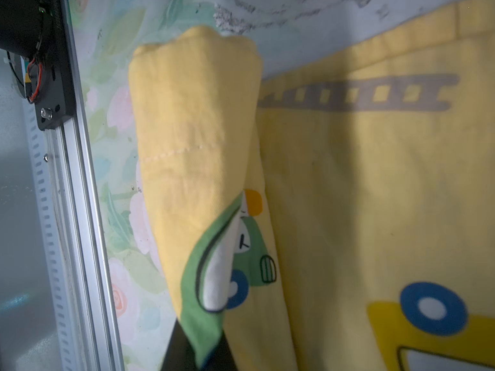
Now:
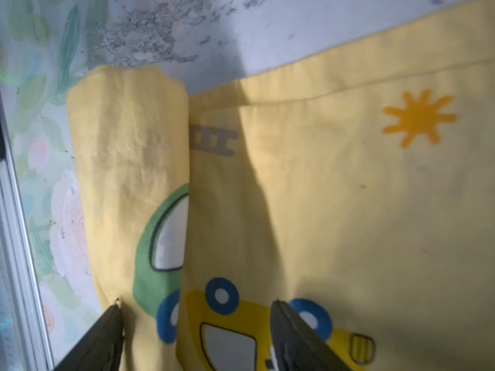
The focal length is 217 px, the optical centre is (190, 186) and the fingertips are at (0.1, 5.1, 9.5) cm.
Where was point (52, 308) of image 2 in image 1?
[125, 289]
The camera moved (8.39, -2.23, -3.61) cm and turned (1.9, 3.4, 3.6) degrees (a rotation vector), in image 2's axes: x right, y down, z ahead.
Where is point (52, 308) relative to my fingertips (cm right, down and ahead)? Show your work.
In image 1: (125, 289)
Lens distortion: small
Corrected for the turn = (125, 289) rotated by (-1.9, -3.4, -3.6) degrees = (117, 305)
Disparity in x = 117 - 52 = 65 px
Pixels from centre = 117 - 190 = -73 px
Depth = (focal length × move right - pixels from centre × move ahead) / disparity = (217 × 8.39 - (-73) × (-3.61)) / 65 = (1820.63 - 263.53) / 65 = 1557.1 / 65 = 24.0 cm
Right of the camera ≈ -15.3 cm
Down from the camera ≈ 12.6 cm
Offset = (right, down, depth) - fingertips = (-15.3, 12.6, 24.0) - (0.1, 5.1, 9.5) = (-15.4, 7.5, 14.5) cm
Between the fingers? no
